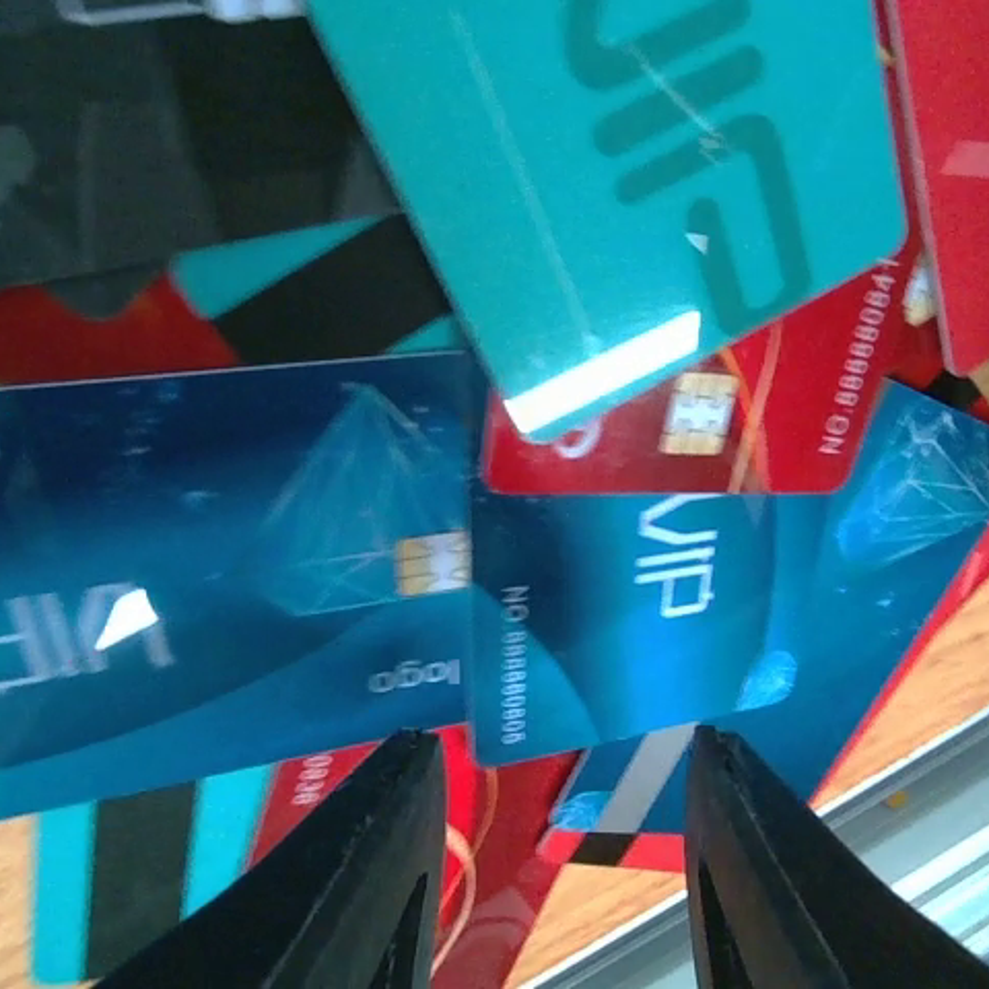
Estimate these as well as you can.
Is the red credit card at pixel (765, 417) currently positioned left of the claw?
=> No
In this gripper-camera shot, is the blue card at pixel (633, 184) positioned within 0.1 m of the fingertips, measured point to point?
=> Yes
Assuming the red credit card at pixel (765, 417) stays put, should the blue card at pixel (633, 184) be carried down or up in the picture to reach it?
=> Down
After a forward step of 0.05 m, would the gripper's fingertips sit beyond the red credit card at pixel (765, 417)?
=> Yes
